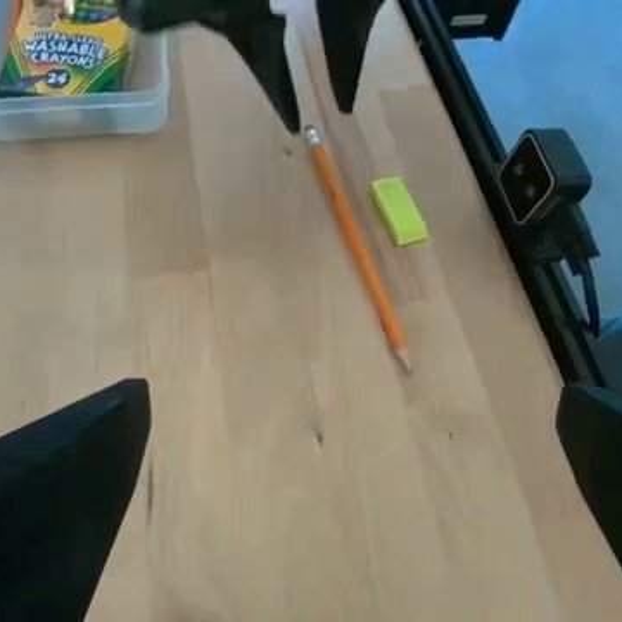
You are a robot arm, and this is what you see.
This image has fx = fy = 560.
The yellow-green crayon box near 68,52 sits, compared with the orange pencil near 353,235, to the left in the photo.
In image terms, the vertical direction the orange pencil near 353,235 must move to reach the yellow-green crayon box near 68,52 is up.
